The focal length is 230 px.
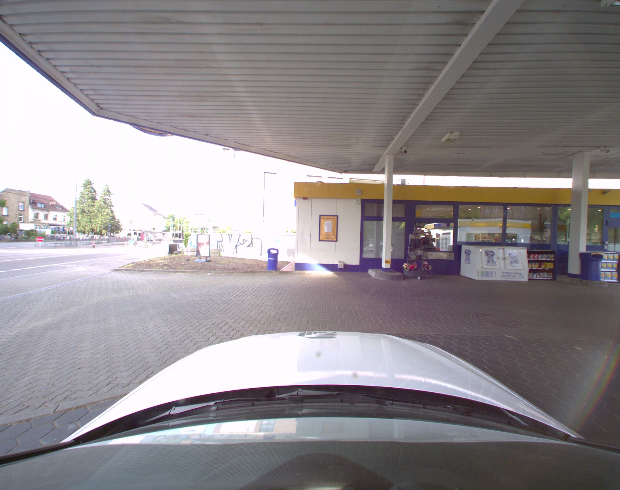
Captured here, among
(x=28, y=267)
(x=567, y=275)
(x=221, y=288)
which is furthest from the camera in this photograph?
(x=28, y=267)

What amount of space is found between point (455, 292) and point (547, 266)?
5196mm

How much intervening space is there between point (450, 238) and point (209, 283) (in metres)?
9.31

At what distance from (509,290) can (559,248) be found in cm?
461

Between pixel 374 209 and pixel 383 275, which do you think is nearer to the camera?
pixel 383 275

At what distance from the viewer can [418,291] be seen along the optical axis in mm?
6628

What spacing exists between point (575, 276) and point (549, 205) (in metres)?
2.74

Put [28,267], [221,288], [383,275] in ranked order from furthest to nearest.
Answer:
1. [28,267]
2. [383,275]
3. [221,288]

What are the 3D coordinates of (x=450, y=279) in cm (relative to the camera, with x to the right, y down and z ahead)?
(486, 125, 829)

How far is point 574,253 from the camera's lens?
8.35 meters

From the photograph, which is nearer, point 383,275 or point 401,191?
point 383,275

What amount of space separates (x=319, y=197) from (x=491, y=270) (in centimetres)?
678

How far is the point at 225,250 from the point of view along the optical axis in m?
18.4

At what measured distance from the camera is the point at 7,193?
2253 inches

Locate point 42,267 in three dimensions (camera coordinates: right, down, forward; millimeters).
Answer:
(-14821, 1262, 12631)

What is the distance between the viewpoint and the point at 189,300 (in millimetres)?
5772

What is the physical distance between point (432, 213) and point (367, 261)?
19.5 ft

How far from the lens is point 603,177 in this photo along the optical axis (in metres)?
10.5

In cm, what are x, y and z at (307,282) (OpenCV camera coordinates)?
(-24, 126, 753)

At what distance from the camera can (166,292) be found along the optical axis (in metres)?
6.77

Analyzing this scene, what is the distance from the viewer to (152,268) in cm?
1095

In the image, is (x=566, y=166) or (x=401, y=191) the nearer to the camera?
(x=401, y=191)

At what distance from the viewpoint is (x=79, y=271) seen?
38.2 feet
